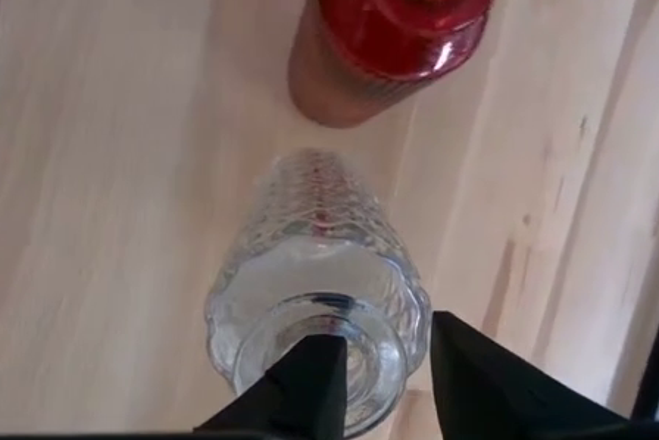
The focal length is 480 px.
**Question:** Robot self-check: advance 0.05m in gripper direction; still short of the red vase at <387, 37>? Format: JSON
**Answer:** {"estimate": false}

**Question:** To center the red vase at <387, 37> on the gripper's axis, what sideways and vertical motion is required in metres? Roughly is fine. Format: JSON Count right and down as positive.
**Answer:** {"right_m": 0.00, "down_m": -0.06}

